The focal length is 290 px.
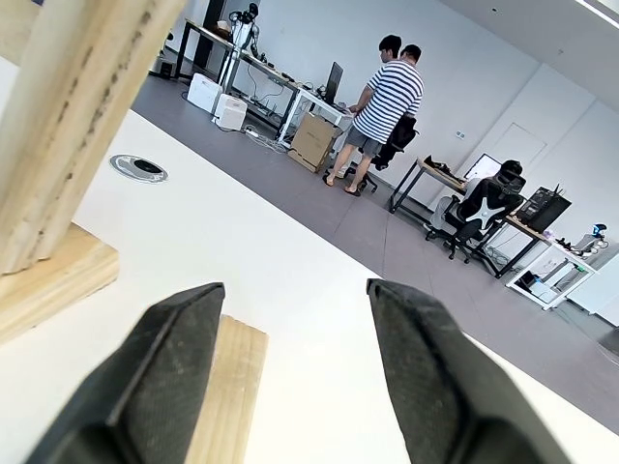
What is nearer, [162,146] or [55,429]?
[55,429]

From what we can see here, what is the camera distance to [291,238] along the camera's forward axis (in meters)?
0.38

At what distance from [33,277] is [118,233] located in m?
0.10

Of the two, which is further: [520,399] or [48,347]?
[48,347]

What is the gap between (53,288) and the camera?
162mm

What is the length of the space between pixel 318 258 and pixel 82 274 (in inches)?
9.49

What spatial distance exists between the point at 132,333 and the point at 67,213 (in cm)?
12.4

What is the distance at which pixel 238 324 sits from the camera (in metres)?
0.19

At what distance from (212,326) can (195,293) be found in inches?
0.46

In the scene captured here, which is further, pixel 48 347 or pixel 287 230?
pixel 287 230

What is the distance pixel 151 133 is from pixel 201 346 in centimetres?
43.6

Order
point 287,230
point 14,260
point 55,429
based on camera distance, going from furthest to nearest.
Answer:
point 287,230 > point 14,260 > point 55,429

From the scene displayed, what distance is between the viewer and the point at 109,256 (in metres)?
0.20

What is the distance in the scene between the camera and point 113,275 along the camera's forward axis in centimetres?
20.6

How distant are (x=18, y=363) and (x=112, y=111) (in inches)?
5.27

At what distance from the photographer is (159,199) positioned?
0.31 meters

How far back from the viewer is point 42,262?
0.537ft

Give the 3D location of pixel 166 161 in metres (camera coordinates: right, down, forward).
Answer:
(-0.179, -0.118, 0.376)

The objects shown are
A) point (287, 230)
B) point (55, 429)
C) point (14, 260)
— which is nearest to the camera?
point (55, 429)

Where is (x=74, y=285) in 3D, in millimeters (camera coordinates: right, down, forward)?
(-139, 19, 176)

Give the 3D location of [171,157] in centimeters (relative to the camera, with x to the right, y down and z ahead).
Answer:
(-18.1, -13.0, 39.4)

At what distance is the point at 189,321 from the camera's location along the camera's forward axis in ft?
0.25

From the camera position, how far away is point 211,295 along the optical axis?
91mm
